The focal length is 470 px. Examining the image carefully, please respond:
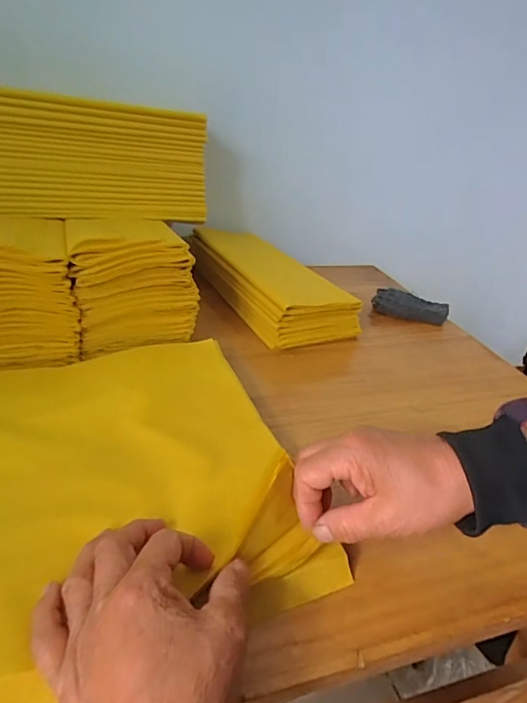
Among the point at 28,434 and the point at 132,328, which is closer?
the point at 28,434

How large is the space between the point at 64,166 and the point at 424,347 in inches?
20.15

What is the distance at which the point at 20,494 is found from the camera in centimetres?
34.1

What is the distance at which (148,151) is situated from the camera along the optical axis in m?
0.612

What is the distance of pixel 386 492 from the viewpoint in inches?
11.15

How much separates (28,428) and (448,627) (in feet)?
1.121

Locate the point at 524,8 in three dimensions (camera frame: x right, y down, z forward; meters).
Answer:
(0.411, -0.539, 0.707)

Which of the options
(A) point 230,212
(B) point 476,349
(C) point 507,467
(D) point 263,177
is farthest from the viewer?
(A) point 230,212

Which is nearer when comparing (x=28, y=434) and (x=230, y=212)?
(x=28, y=434)

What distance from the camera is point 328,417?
48.0 centimetres

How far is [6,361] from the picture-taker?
0.489 metres

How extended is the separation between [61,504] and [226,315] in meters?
0.371

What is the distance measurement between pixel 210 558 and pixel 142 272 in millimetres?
299

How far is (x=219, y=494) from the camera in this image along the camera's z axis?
35.2cm

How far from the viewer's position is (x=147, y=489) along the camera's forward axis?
1.153 ft

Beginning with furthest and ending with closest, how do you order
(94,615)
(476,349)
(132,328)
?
(476,349), (132,328), (94,615)

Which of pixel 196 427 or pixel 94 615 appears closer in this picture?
pixel 94 615

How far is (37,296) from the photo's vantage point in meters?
0.467

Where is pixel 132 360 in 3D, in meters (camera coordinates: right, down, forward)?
(-0.134, 0.009, 0.497)

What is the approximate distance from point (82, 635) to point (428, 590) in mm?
214

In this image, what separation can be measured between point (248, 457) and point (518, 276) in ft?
3.707

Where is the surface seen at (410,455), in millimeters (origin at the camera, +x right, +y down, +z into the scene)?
(89, 62, 284)

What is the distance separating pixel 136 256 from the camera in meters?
0.485
